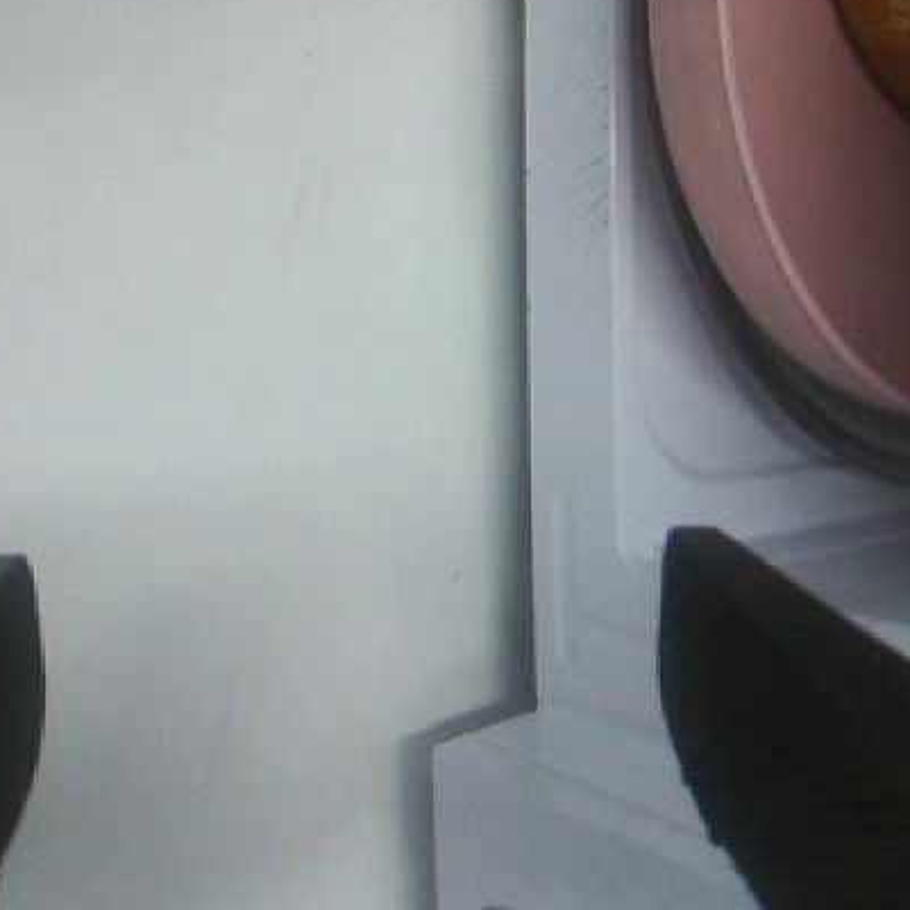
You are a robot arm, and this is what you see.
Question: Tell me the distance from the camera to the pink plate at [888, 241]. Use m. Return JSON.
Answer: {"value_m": 0.308}

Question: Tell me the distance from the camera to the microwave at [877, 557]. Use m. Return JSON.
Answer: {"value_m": 0.304}

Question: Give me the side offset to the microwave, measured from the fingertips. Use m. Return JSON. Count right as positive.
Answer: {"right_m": 0.147}

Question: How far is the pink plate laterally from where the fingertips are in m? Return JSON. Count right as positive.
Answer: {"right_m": 0.153}

